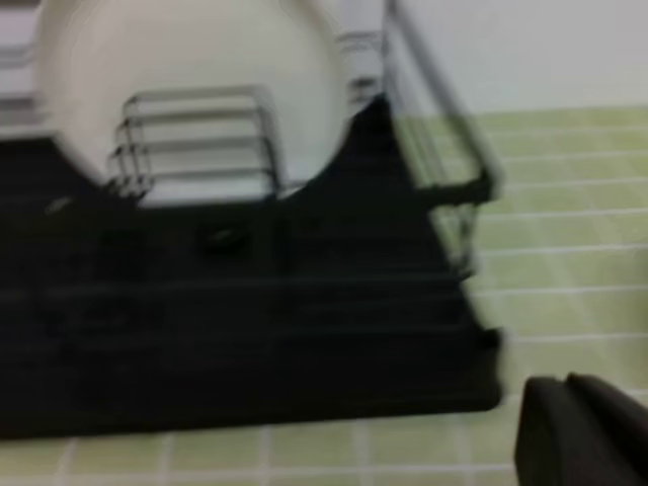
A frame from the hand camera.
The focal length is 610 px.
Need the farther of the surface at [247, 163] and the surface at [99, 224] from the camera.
The surface at [247, 163]
